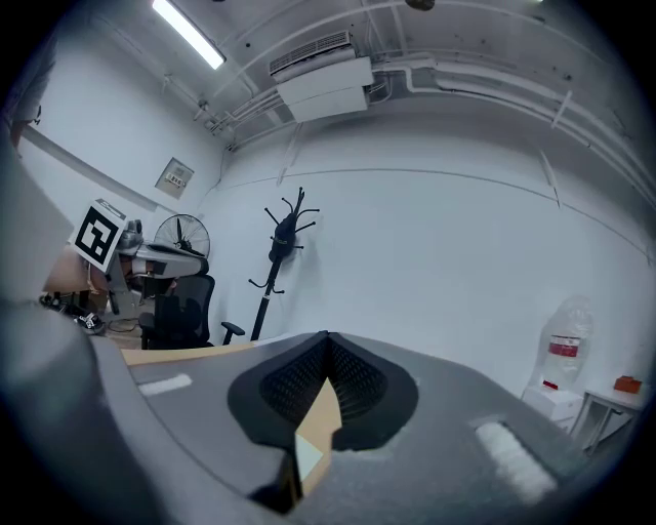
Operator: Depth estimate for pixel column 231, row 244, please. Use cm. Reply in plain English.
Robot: The camera sees pixel column 231, row 244 at a depth of 152.9 cm.
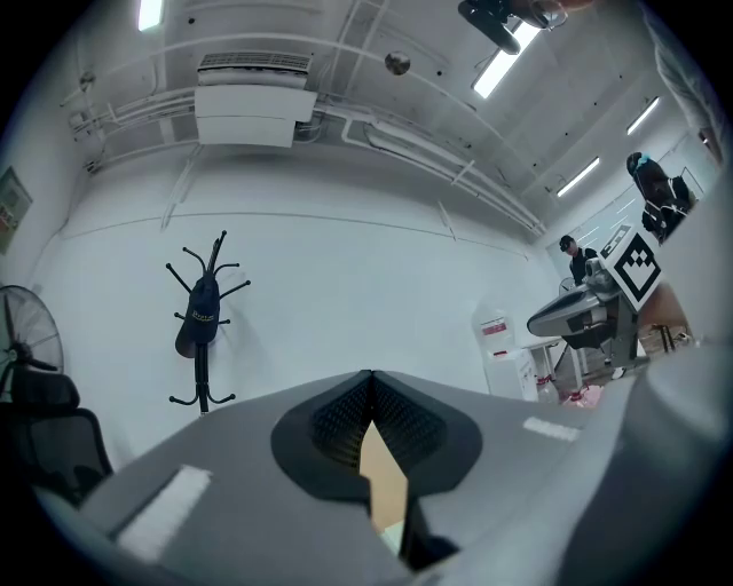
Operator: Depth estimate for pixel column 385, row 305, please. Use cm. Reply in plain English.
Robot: The camera sees pixel column 385, row 305 at a depth of 106.7 cm.
